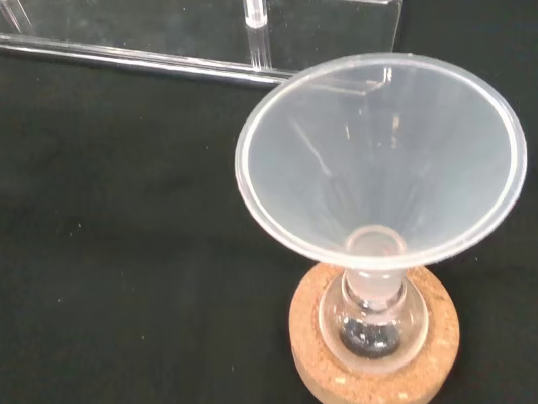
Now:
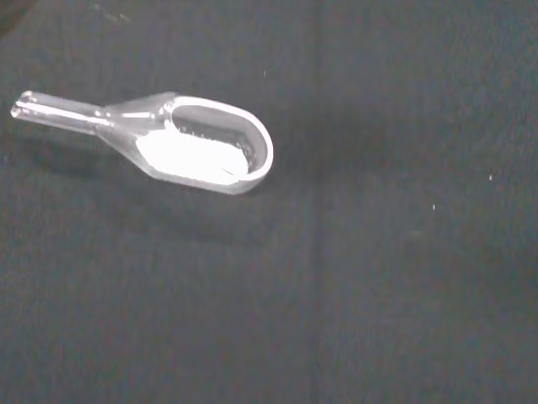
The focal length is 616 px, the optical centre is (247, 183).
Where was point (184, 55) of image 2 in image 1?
out of view
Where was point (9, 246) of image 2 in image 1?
out of view
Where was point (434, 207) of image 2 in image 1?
out of view
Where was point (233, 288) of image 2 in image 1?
out of view
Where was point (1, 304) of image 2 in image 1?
out of view
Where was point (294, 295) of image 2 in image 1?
out of view
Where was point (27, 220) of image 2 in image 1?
out of view
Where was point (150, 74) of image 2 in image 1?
out of view
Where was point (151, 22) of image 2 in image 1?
out of view
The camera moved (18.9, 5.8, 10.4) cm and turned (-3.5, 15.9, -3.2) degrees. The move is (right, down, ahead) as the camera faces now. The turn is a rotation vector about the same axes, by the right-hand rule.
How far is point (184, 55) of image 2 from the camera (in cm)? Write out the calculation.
Match in image 1: out of view, so can't triangulate
Estimated depth ≈ 29.6 cm
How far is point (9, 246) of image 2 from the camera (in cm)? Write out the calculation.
Match in image 1: out of view, so can't triangulate
Estimated depth ≈ 23.4 cm
